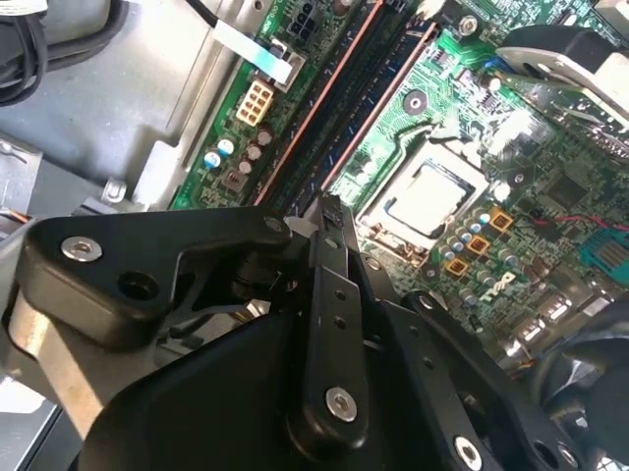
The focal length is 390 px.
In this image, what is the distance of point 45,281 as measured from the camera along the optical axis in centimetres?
6.3

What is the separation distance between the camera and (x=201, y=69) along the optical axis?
7.70 inches

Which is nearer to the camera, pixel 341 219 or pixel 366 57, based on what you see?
pixel 341 219

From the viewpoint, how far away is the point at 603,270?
22.4 cm

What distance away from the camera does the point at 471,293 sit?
252mm

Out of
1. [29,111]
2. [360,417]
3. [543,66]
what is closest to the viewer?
[360,417]

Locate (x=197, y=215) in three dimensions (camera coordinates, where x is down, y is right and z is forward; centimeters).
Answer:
(-0.5, -2.9, 9.7)

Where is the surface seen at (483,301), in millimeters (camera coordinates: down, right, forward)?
(45, 114, 259)

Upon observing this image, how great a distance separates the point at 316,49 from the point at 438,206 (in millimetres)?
105

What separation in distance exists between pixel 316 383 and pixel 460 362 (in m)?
0.05

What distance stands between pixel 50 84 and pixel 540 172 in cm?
26.4

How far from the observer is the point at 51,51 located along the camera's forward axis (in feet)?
0.58

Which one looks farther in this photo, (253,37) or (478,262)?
(478,262)

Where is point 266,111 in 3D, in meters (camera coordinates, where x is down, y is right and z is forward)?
(-0.059, -0.022, 0.184)

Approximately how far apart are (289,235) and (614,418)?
6.91 inches

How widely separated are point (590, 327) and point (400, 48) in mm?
172

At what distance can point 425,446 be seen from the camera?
6.4cm

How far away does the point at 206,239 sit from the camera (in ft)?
0.30

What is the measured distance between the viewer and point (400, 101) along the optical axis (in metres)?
0.19

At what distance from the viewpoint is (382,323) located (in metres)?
0.09

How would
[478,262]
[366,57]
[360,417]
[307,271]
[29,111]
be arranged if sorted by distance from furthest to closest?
[478,262]
[29,111]
[366,57]
[307,271]
[360,417]

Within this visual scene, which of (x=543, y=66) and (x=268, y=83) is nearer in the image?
(x=543, y=66)

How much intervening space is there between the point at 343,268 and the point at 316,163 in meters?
0.10
